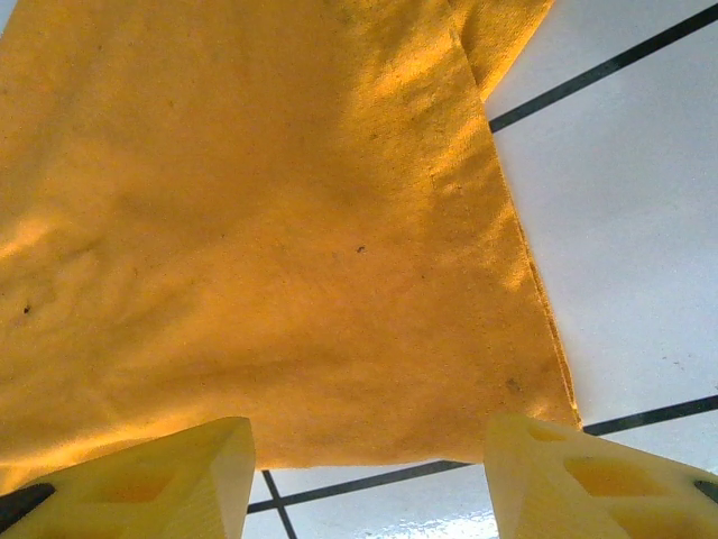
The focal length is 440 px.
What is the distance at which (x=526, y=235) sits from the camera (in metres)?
0.14

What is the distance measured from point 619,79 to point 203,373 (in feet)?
0.59

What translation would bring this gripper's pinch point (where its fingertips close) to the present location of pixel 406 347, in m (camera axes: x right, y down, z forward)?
(0.014, -0.009, 0.060)

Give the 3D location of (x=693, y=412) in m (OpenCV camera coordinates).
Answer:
(0.097, 0.040, 0.127)

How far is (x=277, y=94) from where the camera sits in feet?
0.52

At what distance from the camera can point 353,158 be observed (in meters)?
0.15

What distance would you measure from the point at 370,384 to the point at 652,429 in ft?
0.29

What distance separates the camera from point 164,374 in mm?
194

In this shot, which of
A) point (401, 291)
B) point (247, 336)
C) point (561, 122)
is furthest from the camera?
point (247, 336)

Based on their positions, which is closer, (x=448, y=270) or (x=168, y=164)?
(x=448, y=270)

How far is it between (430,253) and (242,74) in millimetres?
95

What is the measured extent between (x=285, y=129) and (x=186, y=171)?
0.156 ft

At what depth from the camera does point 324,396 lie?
0.17 metres

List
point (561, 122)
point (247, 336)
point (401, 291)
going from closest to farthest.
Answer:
point (561, 122) < point (401, 291) < point (247, 336)

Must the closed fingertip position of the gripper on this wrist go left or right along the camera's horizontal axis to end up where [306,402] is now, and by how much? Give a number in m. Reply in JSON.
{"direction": "left", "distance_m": 0.022}

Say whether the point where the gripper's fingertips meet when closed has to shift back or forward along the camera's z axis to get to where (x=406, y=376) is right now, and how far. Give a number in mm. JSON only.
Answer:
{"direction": "forward", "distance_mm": 60}

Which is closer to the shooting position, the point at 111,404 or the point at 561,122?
the point at 561,122

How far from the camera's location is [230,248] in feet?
0.57

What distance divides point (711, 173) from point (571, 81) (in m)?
0.04

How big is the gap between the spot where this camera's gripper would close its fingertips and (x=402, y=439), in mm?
69

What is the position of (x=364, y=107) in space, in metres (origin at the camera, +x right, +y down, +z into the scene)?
(0.002, -0.055, 0.146)

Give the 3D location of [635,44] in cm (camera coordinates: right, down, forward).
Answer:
(7.7, -6.4, 12.1)

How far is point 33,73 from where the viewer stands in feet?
0.65

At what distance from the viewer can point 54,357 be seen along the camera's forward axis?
0.705 feet

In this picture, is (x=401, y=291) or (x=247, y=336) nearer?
(x=401, y=291)

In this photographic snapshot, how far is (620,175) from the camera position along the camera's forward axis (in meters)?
0.13

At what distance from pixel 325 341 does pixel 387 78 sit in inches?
3.66
